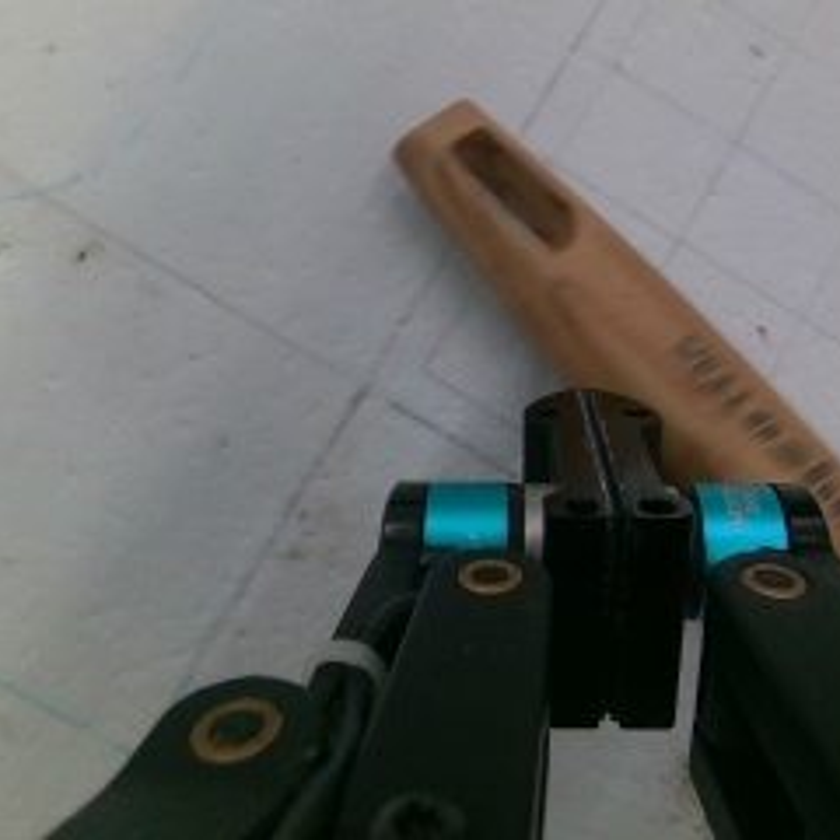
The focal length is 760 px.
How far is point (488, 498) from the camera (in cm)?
7.8
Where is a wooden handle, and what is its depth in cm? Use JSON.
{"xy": [628, 341], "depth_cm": 9.5}
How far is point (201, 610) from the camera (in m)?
0.114
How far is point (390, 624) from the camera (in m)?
0.068
